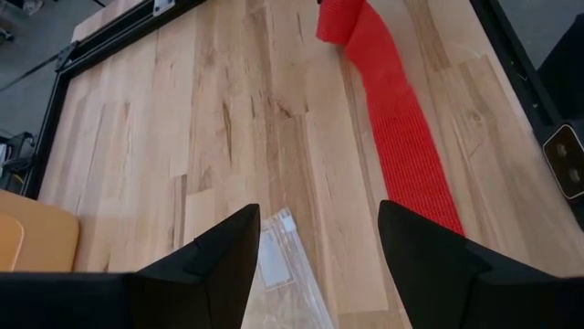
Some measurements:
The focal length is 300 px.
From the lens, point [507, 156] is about 23.7 cm away.
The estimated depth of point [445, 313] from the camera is 7.0 cm.
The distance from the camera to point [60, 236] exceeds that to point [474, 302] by 35.1 cm.
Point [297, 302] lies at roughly 27.0 cm from the camera.
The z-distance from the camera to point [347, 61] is 33.9 cm.
